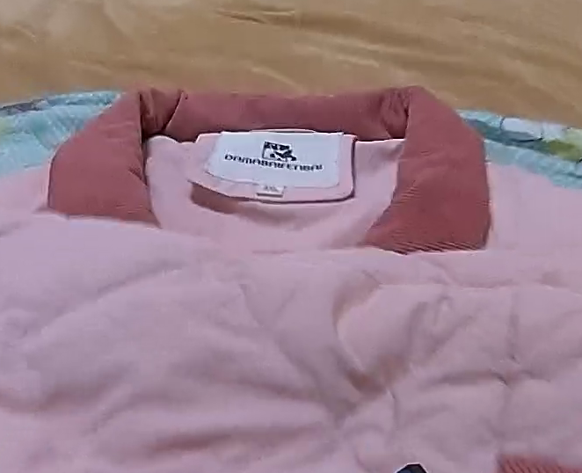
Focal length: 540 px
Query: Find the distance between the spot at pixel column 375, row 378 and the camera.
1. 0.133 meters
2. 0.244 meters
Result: 1. 0.133 meters
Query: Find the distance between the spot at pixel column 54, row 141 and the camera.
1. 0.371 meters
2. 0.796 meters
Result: 1. 0.371 meters
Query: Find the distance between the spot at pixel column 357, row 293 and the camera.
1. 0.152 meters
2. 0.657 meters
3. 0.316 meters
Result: 1. 0.152 meters
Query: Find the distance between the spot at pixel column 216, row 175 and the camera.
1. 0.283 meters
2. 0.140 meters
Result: 1. 0.283 meters
